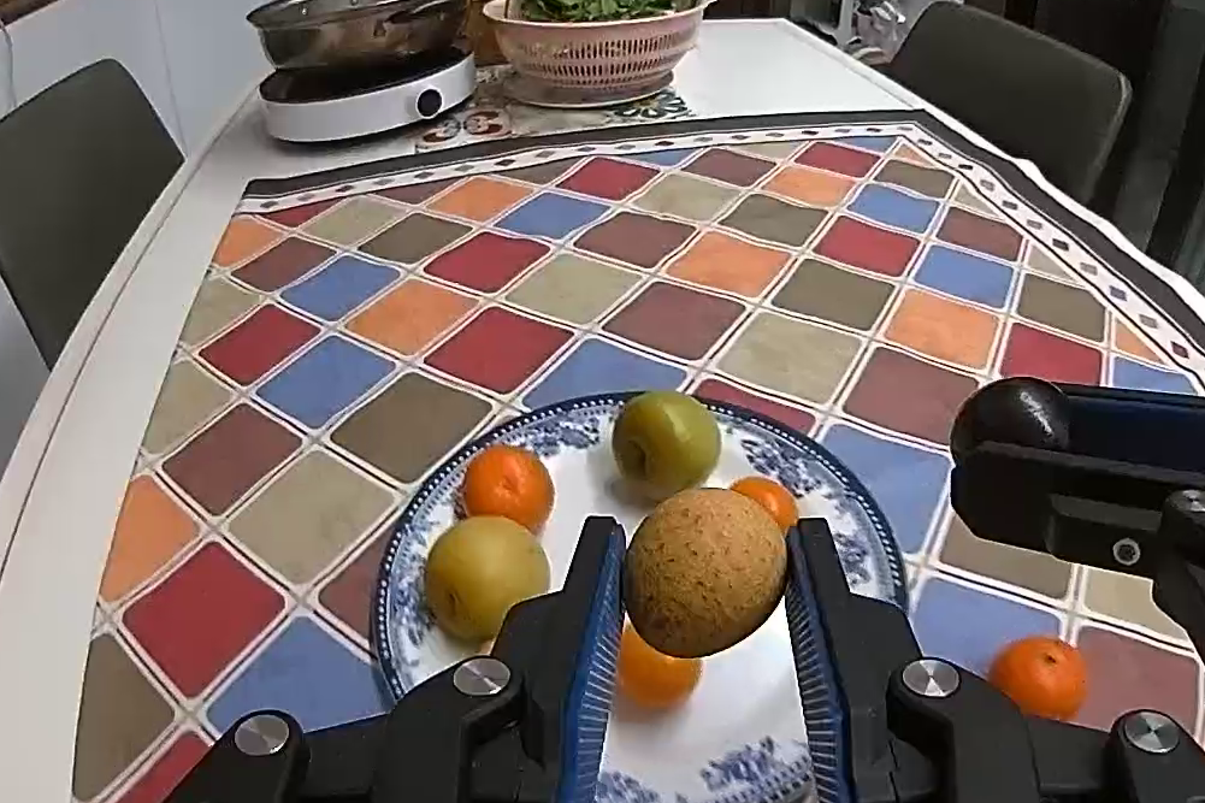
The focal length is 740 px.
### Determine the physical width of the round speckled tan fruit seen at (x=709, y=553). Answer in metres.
0.024 m

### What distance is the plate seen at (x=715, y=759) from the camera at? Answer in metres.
0.231 m

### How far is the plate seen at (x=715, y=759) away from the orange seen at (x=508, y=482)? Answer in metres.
0.139 m

